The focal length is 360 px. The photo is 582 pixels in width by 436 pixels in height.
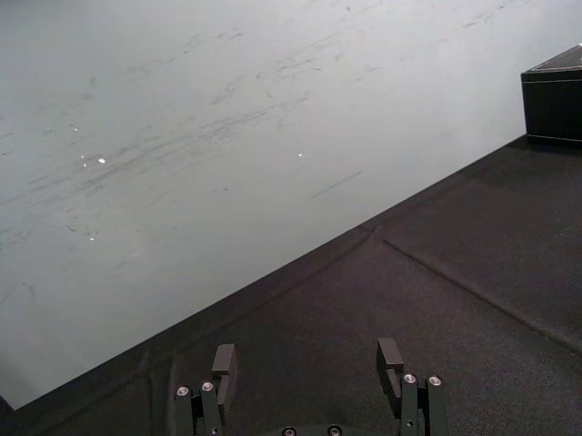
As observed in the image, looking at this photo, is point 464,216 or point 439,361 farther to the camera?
point 464,216

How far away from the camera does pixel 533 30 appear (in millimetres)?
703

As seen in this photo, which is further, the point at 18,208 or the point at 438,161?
the point at 438,161

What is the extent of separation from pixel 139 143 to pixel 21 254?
0.919 feet

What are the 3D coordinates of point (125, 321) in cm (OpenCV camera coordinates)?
(-30.8, 18.9, 65.6)

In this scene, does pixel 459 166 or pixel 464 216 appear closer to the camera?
pixel 464 216

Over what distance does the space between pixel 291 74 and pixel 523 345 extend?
509 mm

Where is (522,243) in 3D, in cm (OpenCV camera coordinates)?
(23.8, 2.7, 37.3)

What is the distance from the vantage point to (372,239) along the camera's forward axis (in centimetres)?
54.8

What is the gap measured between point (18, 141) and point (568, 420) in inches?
29.08

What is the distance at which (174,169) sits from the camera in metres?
0.61

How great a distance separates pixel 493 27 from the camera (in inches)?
26.62

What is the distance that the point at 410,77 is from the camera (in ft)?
2.16

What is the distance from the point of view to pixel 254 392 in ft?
1.21

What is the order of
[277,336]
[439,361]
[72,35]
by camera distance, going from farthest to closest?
[72,35], [277,336], [439,361]

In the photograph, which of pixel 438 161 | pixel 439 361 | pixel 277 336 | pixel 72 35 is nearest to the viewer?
pixel 439 361

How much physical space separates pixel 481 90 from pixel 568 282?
0.54 m

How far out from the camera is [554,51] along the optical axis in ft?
2.41

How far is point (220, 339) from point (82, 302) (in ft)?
1.05

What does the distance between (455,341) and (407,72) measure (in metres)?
0.51

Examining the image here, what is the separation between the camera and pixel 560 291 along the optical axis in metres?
0.29

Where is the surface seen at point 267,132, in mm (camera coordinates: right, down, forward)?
(-45, -148, 622)

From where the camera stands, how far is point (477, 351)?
0.949 ft
